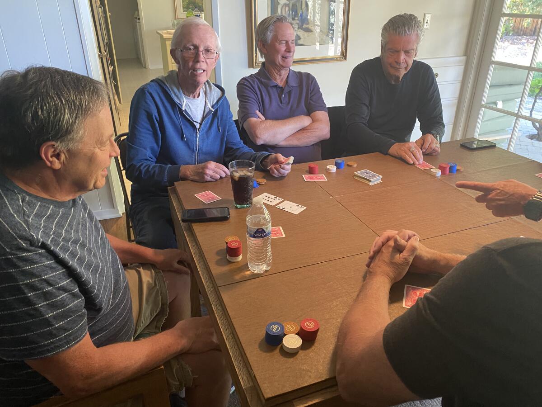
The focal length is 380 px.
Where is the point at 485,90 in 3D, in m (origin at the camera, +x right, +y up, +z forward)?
(2.19, 1.15, 3.88)

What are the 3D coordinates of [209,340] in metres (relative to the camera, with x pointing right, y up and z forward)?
(-0.18, -0.41, 1.13)

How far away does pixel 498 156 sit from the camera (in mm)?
1954

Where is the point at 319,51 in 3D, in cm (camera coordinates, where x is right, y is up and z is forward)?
(42, 132, 329)

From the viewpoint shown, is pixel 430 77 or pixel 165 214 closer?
pixel 165 214

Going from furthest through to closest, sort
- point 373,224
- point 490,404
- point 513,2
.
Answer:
point 513,2 → point 373,224 → point 490,404

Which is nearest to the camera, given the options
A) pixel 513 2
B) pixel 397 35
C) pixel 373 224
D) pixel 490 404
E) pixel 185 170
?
pixel 490 404

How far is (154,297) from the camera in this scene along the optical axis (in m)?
1.38

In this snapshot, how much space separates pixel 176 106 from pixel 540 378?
1.72 metres

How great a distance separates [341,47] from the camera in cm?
334

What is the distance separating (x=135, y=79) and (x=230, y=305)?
805 centimetres

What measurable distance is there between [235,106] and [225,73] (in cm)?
28

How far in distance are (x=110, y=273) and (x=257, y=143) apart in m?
1.27

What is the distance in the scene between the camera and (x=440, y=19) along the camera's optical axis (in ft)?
11.8

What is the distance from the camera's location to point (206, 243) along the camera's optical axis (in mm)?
1241

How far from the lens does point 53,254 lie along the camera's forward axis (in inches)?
33.1

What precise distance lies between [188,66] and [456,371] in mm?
1702

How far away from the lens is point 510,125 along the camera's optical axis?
372 cm

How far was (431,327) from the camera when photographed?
1.99ft

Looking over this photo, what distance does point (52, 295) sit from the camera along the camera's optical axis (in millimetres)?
813

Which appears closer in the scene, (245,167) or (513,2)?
(245,167)

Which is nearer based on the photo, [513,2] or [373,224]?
[373,224]

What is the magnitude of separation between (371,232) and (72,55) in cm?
226
